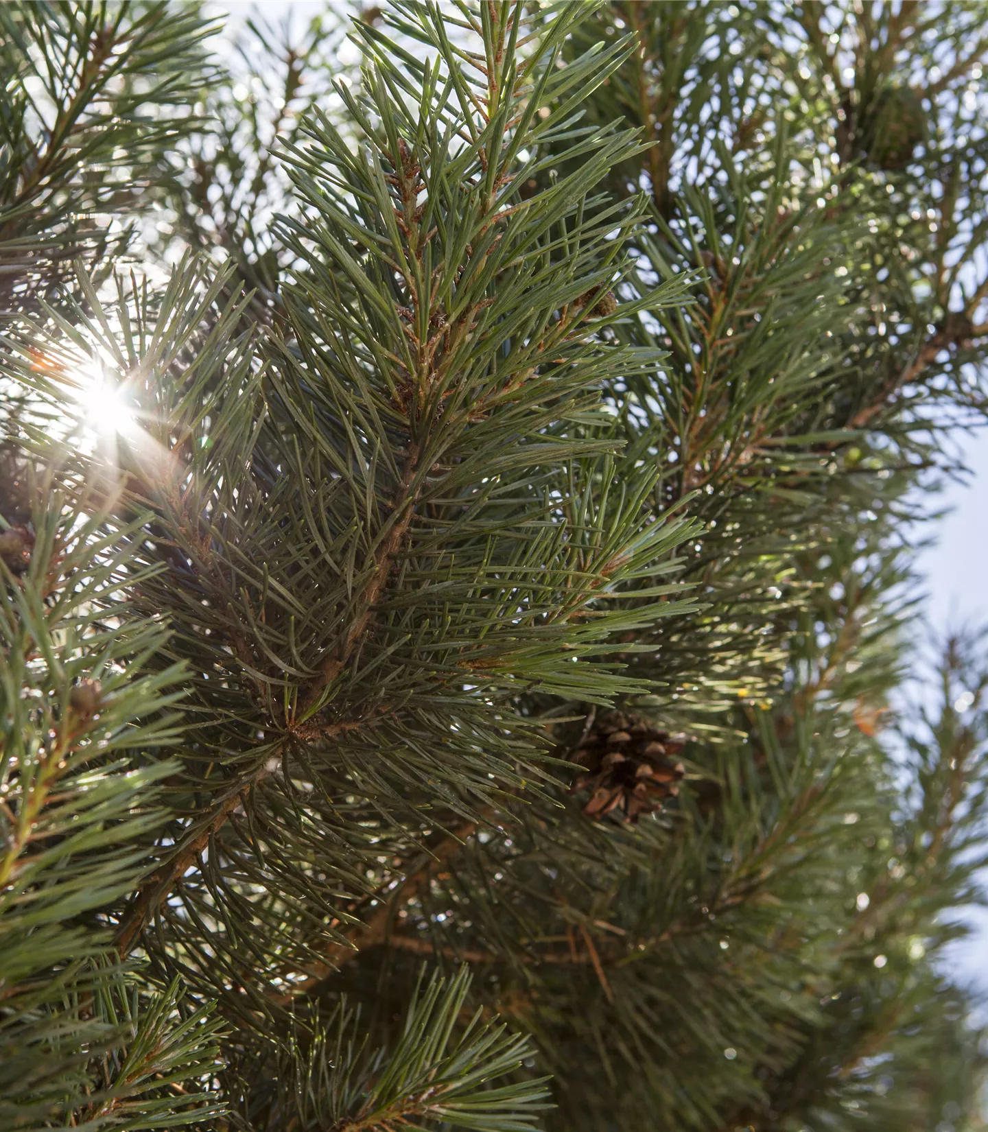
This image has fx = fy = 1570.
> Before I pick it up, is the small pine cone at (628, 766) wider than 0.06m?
no
